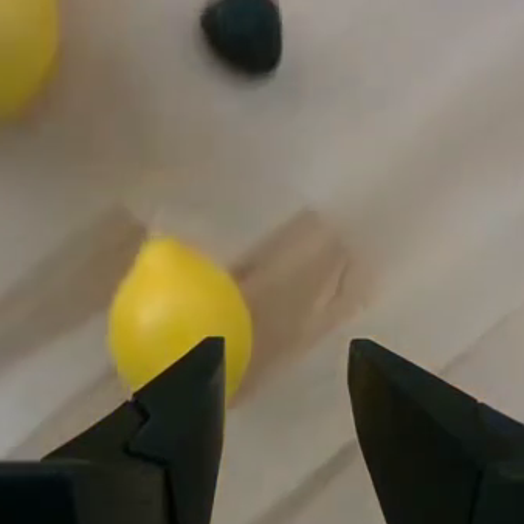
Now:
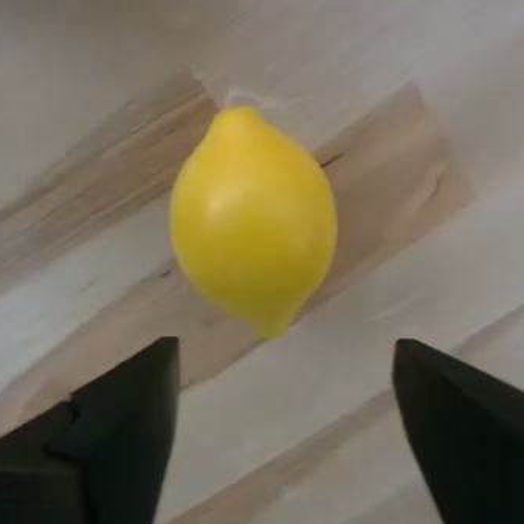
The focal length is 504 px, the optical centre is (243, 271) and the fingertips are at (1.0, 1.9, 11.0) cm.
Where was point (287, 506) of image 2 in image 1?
out of view
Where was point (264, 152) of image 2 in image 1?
[179, 275]
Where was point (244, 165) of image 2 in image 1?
[162, 286]
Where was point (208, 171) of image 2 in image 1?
[134, 291]
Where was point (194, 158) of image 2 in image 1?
[125, 285]
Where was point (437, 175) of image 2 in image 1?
[339, 276]
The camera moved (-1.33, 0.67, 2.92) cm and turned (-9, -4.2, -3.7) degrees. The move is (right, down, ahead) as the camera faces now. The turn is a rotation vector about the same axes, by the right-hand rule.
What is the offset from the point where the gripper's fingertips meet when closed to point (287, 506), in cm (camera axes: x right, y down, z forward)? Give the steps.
Match in image 1: out of view, so can't triangulate
Depth ≈ 25.4 cm
Right of the camera = (x - centre x) × depth / focal length = (287 - 243) × 25.4 / 504 = 2.2 cm
Down from the camera = (y - centre y) × depth / focal length = (506 - 271) × 25.4 / 504 = 11.8 cm
From the fingertips = (right, down, depth) - fingertips = (2.2, 11.8, 25.4) - (1.0, 1.9, 11.0) = (1.2, 9.9, 14.4) cm
Between the fingers? no
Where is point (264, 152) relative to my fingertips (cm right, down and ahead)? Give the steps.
Match in image 1: (179, 275)
Lens distortion: small
Without the rotation = (179, 275) rotated by (9, 4.2, 3.7) degrees = (218, 193)
Shift in x = 218 - 264 = -46 px
Pixels from centre = 218 - 243 = -25 px
Depth = (focal length × move right - pixels from centre × move ahead) / shift = (504 × (-1.33) - (-25) × 2.92) / (-46) = (-670.32 - (-73)) / (-46) = -597.32 / (-46) = 13.0 cm
Right of the camera = (x - centre x) × depth / focal length = (264 - 243) × 13.0 / 504 = 0.5 cm
Down from the camera = (y - centre y) × depth / focal length = (152 - 271) × 13.0 / 504 = -3.1 cm
From the fingertips = (right, down, depth) - fingertips = (0.5, -3.1, 13.0) - (1.0, 1.9, 11.0) = (-0.5, -5.0, 2.0) cm
Between the fingers? no
